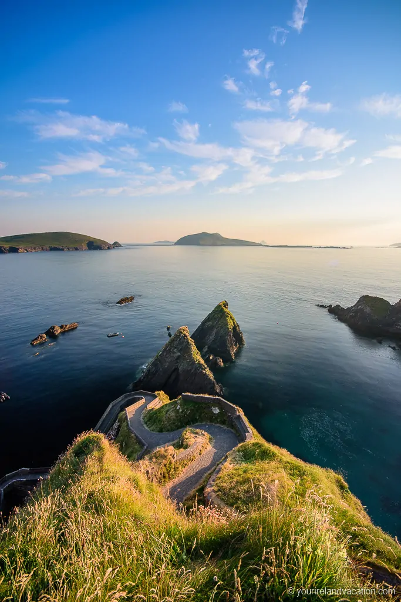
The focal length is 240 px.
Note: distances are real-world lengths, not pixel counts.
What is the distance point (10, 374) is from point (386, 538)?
4772 centimetres

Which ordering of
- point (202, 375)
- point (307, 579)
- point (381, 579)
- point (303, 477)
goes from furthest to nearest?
point (202, 375)
point (303, 477)
point (381, 579)
point (307, 579)

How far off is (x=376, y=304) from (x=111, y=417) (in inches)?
2670

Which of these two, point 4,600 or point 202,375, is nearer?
point 4,600

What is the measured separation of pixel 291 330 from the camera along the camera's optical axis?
5884 cm

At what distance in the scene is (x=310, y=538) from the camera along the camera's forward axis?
4.62 meters

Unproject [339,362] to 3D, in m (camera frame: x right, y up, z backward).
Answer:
(25.53, -11.26, -44.66)

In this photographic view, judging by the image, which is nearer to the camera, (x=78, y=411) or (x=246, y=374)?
(x=78, y=411)

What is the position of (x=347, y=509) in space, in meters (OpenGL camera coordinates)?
(6.64, -9.44, -11.01)

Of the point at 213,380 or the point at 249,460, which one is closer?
the point at 249,460

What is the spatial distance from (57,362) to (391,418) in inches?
2010

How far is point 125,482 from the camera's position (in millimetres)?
9195

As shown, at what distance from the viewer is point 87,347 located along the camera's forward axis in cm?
4872

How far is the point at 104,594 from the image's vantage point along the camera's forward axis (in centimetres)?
391

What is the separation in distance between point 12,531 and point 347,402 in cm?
3831

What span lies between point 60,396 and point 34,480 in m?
13.3

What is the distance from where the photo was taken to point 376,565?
242 inches

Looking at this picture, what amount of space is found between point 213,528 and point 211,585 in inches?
74.9

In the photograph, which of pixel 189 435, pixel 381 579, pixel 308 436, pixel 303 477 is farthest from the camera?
pixel 308 436

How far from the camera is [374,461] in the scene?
81.6 feet

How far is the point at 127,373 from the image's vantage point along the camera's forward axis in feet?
133

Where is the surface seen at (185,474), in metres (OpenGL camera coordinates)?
(-1.10, -12.48, -17.52)

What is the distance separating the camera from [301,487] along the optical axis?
12781 mm
